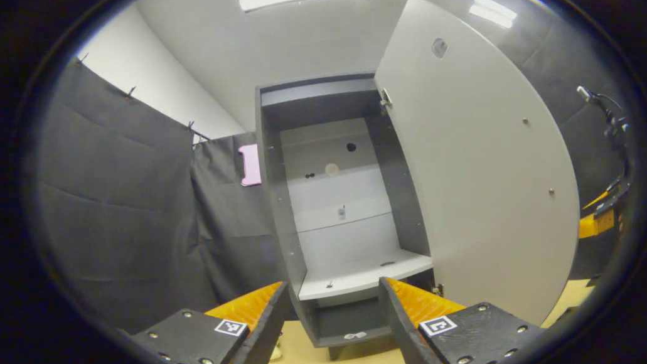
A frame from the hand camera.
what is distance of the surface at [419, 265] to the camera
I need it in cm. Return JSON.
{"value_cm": 41.9}
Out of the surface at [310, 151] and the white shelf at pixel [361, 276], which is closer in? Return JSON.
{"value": "white shelf at pixel [361, 276]"}
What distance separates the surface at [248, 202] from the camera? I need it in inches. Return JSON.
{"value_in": 43.4}
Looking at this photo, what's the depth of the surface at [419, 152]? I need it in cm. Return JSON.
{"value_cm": 40.7}
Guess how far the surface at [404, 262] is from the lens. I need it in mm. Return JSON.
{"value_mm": 484}
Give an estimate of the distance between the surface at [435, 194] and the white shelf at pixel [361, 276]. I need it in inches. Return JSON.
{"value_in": 11.7}
